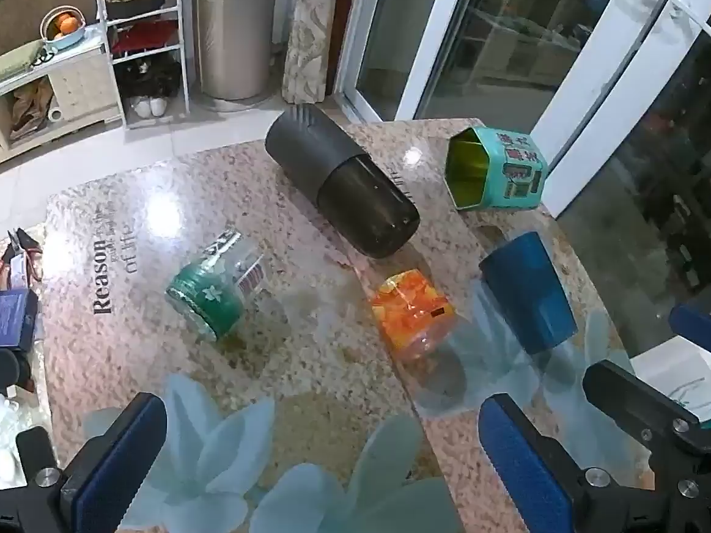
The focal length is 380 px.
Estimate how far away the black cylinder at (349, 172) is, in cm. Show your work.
Actual size ≈ 7.2 cm
Edges: (315, 205), (368, 155)
Size in the image = √((368 - 315)² + (205 - 155)²) = 73 px
Distance from the camera = focal length × actual size / size in the image = 380 × 7.2 / 73 = 37.5 cm
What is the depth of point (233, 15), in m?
1.163
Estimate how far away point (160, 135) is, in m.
1.385
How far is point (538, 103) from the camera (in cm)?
90.7
